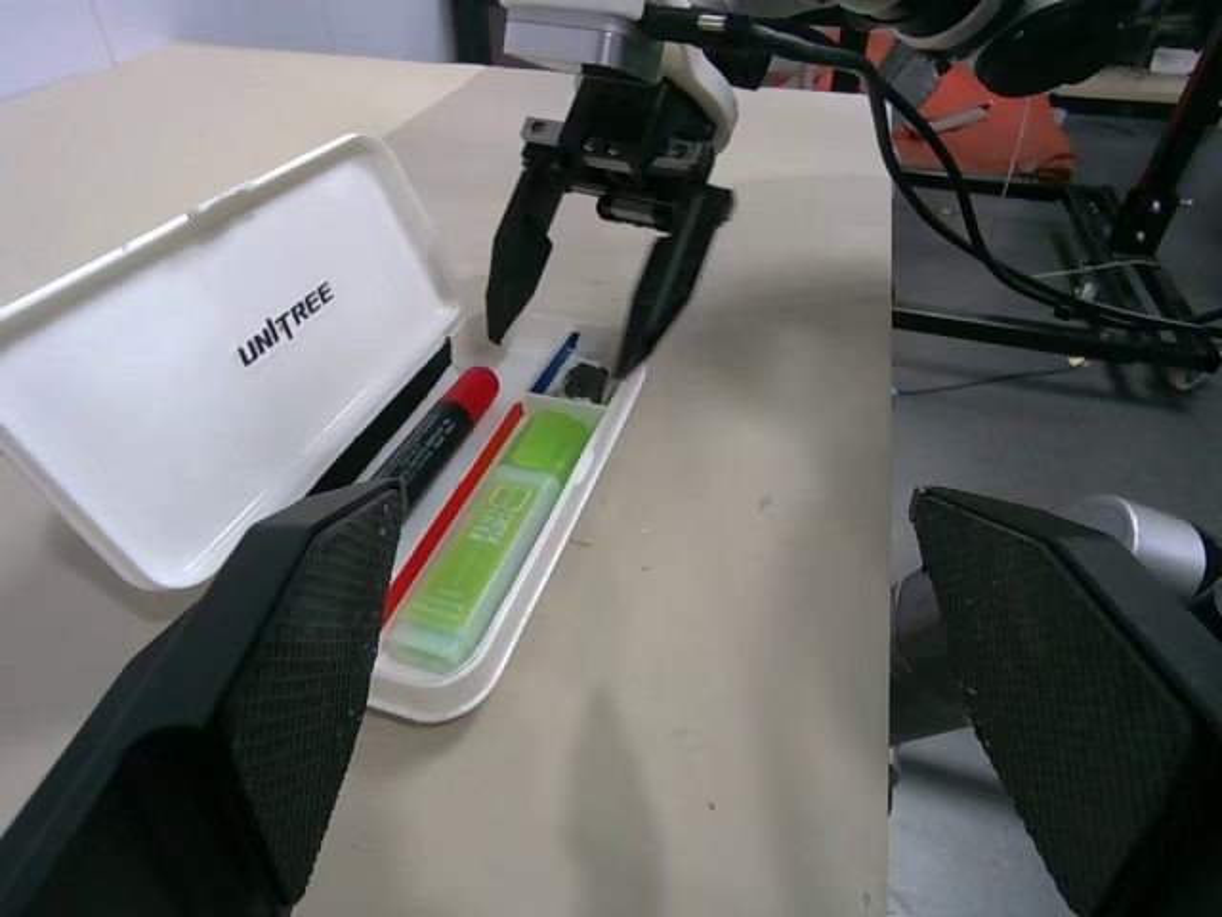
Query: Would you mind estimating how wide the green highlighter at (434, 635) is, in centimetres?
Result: About 2.5 cm.
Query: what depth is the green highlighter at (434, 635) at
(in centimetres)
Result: Close to 21.8 cm.
